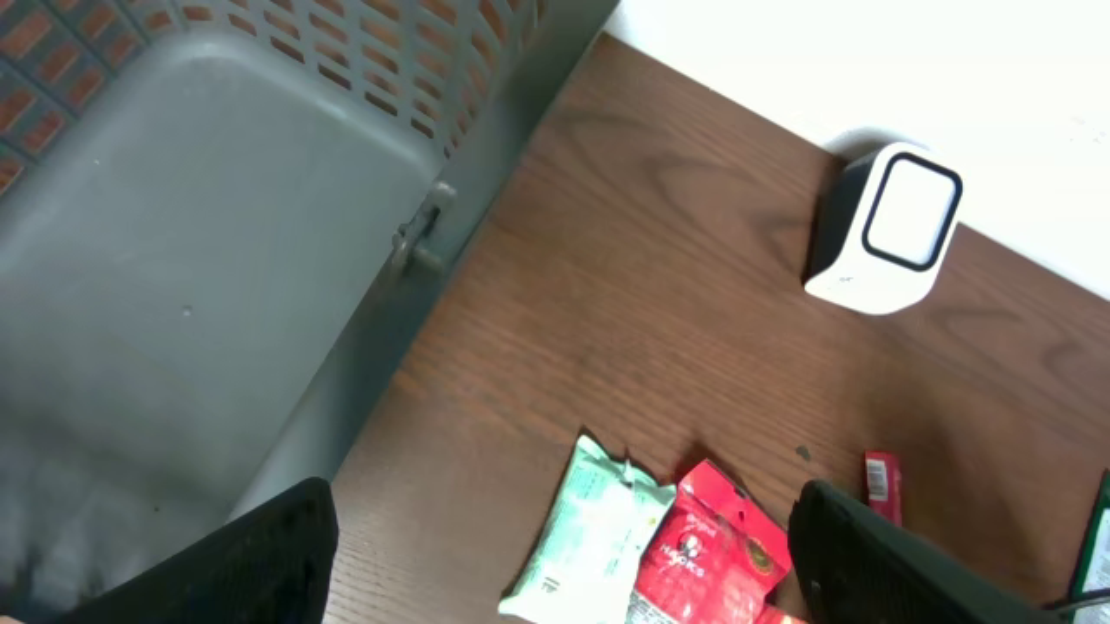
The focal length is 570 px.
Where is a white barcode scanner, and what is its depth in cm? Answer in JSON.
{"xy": [892, 201], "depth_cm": 44.3}
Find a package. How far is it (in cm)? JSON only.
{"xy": [573, 590], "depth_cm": 38.0}
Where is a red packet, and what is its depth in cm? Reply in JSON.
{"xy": [880, 461], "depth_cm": 48.2}
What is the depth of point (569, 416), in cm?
43.0
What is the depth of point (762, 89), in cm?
49.6
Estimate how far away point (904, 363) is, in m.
0.510
